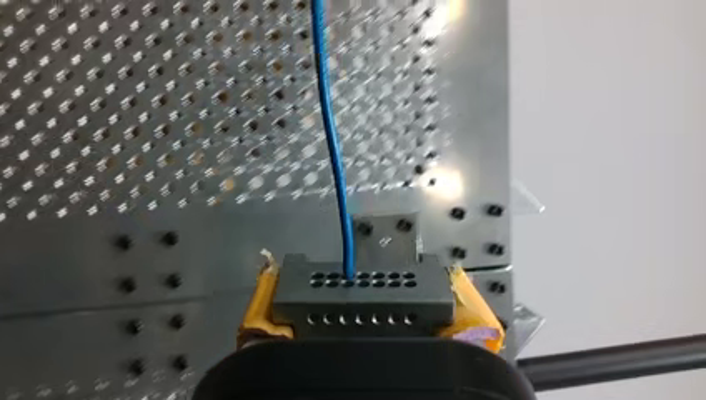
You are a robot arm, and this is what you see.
### Taking depth into account, what's the distance between the point at 203,250 and the point at 85,142?
107 mm

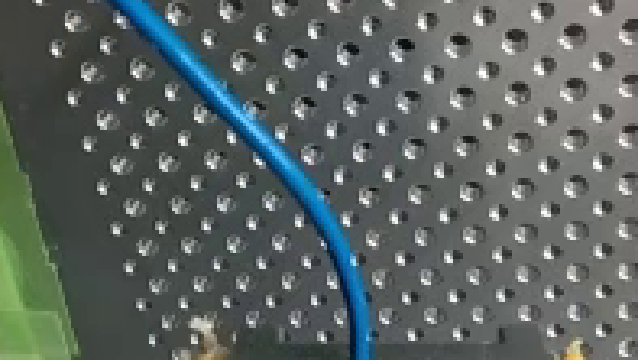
### Taking depth into account, what's the distance between the point at 480,338 and the point at 30,40?
218 mm

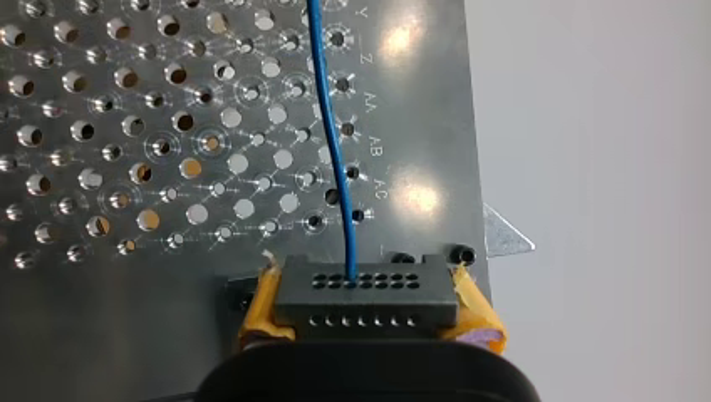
### Taking depth into account, what's the distance between the black connector located at 369,297 and the point at 46,138?
168 mm

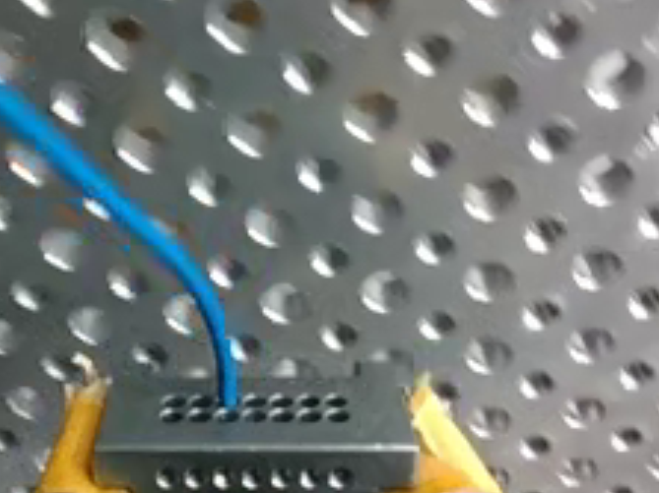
### Taking depth into account, what's the distance between the point at 515,373 and the point at 140,116?
96 mm

